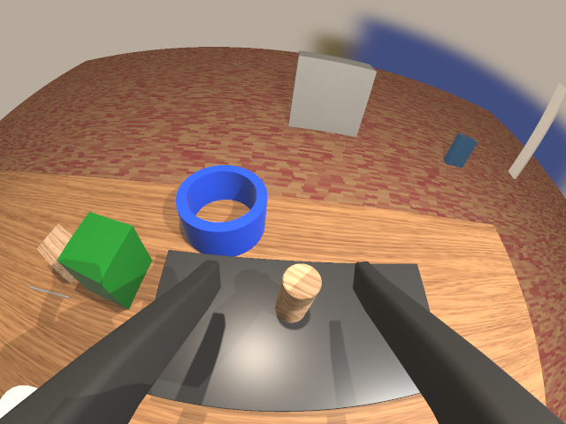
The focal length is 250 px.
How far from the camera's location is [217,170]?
0.282 m

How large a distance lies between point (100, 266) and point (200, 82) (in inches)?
106.95

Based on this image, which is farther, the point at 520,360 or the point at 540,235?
the point at 540,235

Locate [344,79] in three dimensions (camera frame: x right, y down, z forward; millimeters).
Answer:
(420, -909, 1502)

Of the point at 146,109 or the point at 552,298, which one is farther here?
the point at 146,109

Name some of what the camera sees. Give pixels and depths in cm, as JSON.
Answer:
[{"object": "cylinder", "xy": [297, 291], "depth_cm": 14.4}, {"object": "block", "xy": [107, 259], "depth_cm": 17.3}, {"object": "box", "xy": [278, 351], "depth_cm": 16.5}]

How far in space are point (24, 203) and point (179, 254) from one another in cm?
35.8

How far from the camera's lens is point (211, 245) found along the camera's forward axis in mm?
241

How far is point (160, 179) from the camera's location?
130.9 cm

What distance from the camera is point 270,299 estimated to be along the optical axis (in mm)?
193

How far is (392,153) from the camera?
177.6 cm

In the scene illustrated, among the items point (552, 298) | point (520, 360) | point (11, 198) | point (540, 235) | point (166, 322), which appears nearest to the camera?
point (166, 322)

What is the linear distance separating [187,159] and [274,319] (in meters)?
1.454

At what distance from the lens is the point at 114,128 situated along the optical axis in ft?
5.408

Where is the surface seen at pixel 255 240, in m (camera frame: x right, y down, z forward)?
(-0.030, 0.031, 0.269)

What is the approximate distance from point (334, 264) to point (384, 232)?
4.94 inches

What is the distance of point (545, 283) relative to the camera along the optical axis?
3.514 ft

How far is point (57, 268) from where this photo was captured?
0.182 metres
